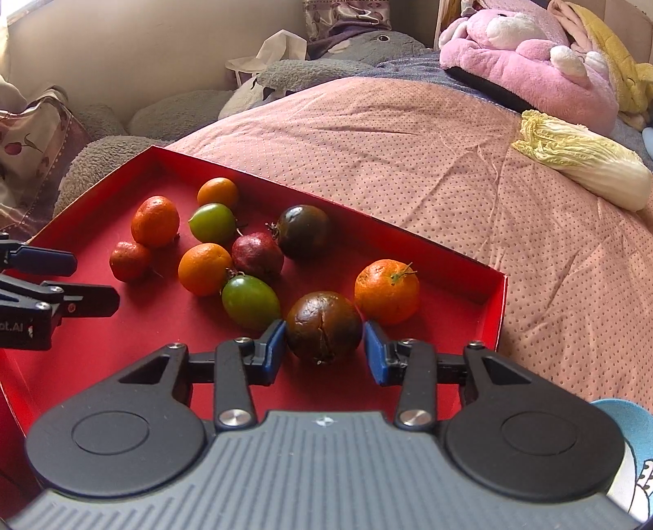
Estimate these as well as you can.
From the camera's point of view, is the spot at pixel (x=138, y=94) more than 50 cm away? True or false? true
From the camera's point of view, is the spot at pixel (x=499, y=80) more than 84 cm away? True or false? false
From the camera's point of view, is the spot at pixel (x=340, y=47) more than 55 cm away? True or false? true
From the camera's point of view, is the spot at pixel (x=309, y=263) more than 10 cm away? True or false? true
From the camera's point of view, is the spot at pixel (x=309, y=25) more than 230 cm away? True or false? false
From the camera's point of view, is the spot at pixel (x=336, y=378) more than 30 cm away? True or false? false
